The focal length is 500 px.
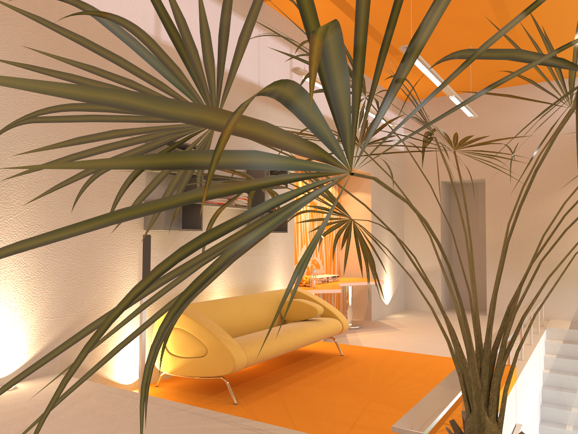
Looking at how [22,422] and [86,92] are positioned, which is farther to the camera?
[22,422]

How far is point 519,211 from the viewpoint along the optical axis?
1.55 m

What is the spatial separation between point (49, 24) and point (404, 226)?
31.6ft

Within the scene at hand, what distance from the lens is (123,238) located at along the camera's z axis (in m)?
4.21

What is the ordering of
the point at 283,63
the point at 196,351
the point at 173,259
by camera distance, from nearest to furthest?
1. the point at 173,259
2. the point at 196,351
3. the point at 283,63

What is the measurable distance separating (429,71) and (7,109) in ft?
13.4

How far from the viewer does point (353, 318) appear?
29.4ft

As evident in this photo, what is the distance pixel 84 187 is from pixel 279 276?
467 centimetres

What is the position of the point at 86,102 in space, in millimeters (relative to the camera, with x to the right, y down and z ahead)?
(-134, -76, 331)

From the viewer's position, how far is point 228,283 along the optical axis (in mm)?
5394

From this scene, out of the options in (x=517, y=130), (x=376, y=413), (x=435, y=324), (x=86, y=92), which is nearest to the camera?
(x=86, y=92)

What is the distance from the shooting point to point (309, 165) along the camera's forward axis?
733 mm

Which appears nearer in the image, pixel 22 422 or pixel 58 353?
pixel 58 353

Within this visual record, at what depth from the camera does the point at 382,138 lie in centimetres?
272

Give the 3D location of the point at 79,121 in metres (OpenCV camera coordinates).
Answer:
(-0.61, -0.28, 1.45)

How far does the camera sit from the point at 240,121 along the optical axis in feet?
1.63

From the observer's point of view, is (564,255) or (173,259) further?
(564,255)

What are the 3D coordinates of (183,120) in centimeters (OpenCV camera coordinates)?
(-9, -8, 43)

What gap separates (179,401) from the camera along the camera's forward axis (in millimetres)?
3958

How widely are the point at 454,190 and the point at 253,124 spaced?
179 cm

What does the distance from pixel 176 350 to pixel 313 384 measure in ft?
4.08

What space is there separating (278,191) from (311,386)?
2646 millimetres

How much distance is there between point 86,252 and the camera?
3.89 meters
